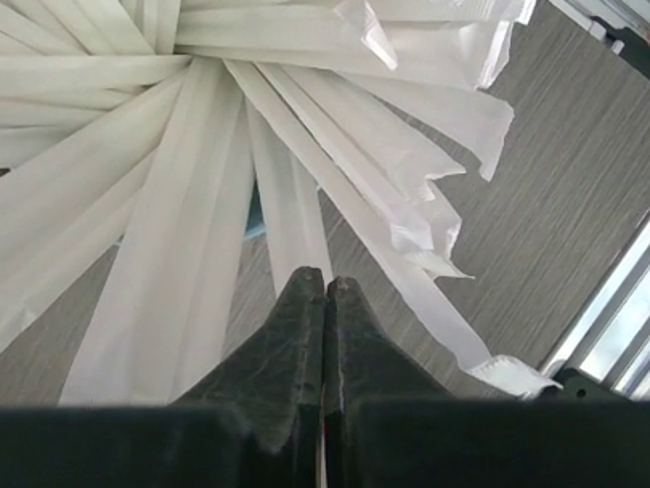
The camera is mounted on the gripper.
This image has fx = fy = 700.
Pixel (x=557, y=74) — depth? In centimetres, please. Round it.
37 centimetres
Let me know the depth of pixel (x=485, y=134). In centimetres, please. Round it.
15 centimetres
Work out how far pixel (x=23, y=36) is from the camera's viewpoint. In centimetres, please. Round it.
16 centimetres
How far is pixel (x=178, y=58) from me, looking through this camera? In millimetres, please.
185 millimetres
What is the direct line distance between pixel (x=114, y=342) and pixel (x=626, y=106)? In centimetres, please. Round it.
33 centimetres
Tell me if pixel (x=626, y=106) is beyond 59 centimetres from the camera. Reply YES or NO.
NO
